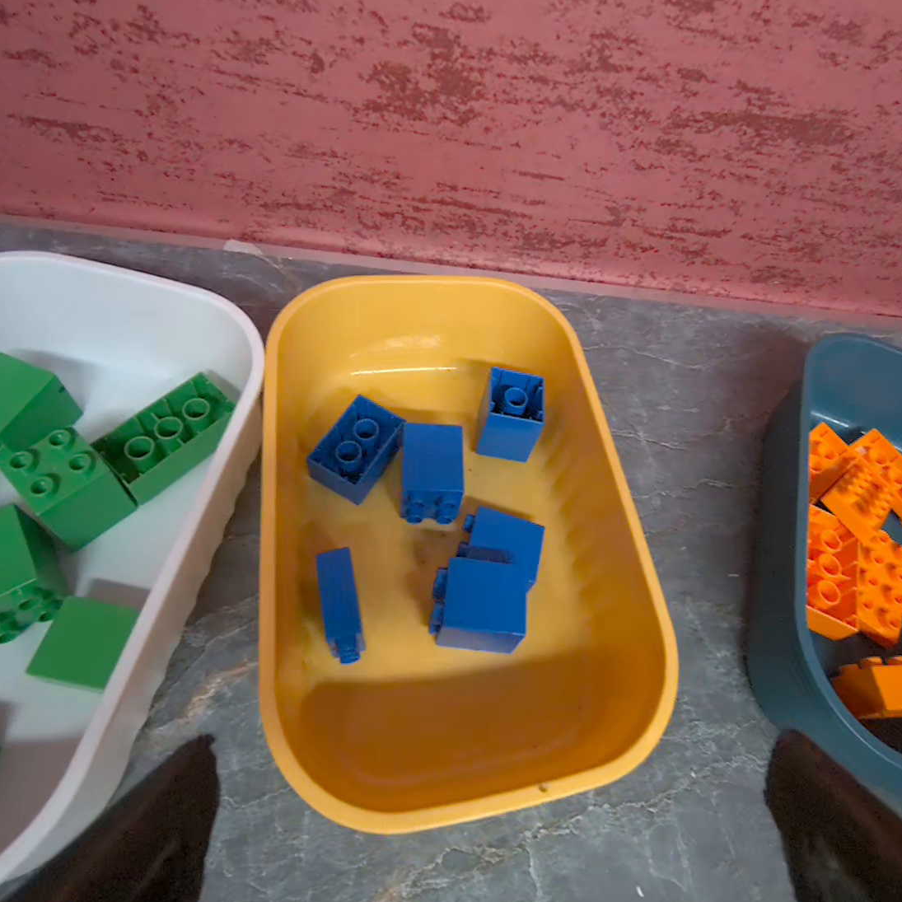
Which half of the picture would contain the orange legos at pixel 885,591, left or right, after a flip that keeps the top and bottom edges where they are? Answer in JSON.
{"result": "left"}
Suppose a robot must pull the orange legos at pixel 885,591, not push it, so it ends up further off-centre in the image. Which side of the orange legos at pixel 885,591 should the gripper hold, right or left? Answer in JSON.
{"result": "right"}
